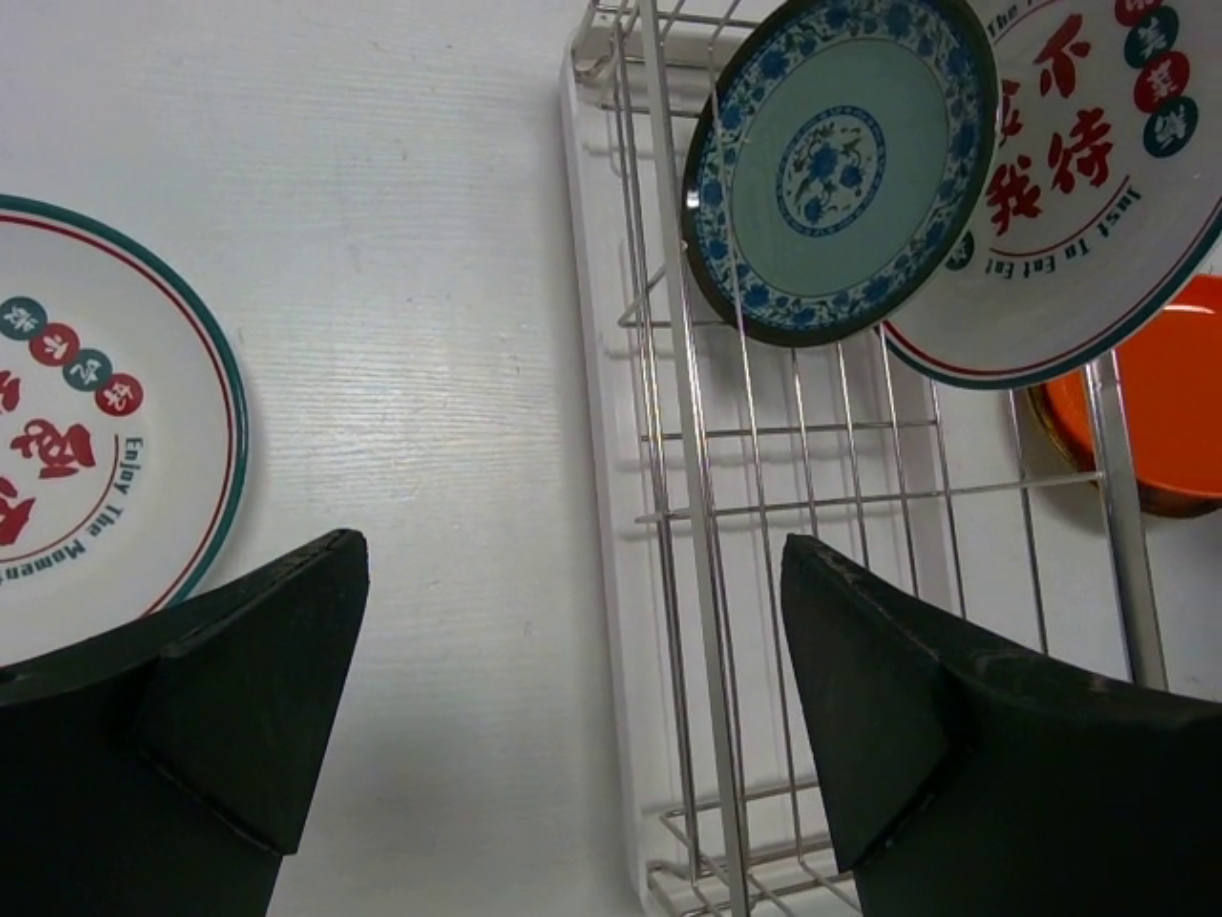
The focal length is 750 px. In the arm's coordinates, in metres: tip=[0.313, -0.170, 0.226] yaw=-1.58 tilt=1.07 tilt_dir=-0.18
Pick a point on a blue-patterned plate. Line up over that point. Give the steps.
Blue-patterned plate: at (839, 163)
Going straight down, the gripper lands at: (455, 572)
Error right in the image: about 0.145 m
Error up in the image: about 0.171 m
Image right, in the arm's axes = (cos(yaw), sin(yaw)) = (cos(-1.58), sin(-1.58)) = (-0.009, -1.000)
Image up, in the arm's axes = (-sin(yaw), cos(yaw)) = (1.000, -0.009)
Move = error right * image right + error up * image up = 0.145 * (-0.009, -1.000) + 0.171 * (1.000, -0.009) = (0.170, -0.147) m
Goal = tip + move = (0.313, -0.170) + (0.170, -0.147) = (0.483, -0.317) m
Length of the move = sqrt(0.170^2 + (-0.147)^2) = 0.225 m
Lined up to begin with (within 0.02 m)? 0.225 >= 0.02, so no
